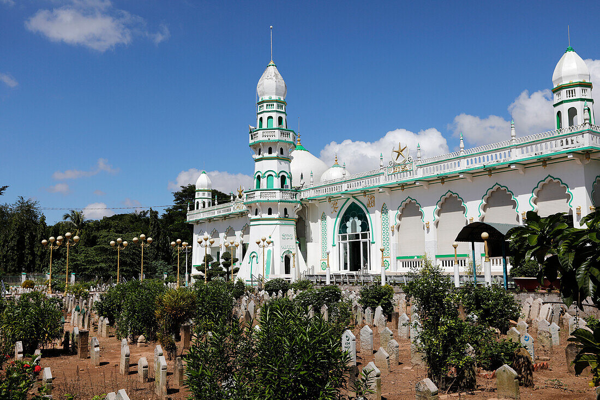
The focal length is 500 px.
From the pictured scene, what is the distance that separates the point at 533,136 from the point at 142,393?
2045 centimetres

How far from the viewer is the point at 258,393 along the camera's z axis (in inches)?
209

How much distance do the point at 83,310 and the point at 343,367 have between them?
1538 centimetres

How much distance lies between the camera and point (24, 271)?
4653 cm

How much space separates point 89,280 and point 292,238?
69.8 feet

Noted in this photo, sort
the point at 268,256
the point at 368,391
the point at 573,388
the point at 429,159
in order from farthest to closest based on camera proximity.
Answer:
the point at 268,256 > the point at 429,159 > the point at 573,388 > the point at 368,391

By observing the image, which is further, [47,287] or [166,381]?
[47,287]

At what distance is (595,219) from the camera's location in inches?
208

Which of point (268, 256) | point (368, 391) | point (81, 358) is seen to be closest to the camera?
point (368, 391)

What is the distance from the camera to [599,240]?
16.2ft

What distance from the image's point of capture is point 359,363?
34.7 feet

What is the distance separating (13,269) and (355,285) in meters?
35.8

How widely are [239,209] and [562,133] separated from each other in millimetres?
24432

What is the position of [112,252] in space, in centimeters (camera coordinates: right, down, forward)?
(-1675, 472, 4428)

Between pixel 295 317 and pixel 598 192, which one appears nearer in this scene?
pixel 295 317

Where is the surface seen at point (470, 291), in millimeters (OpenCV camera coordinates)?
(4129, 2220, 12031)

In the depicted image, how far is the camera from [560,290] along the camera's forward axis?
5688 millimetres

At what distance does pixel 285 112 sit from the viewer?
3434cm

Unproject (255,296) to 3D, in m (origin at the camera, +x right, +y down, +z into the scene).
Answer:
(-2.16, 4.68, 24.09)

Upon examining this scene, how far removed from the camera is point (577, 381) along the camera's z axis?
845cm

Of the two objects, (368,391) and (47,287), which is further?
(47,287)

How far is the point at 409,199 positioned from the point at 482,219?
4.82 metres

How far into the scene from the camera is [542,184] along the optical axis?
22453mm
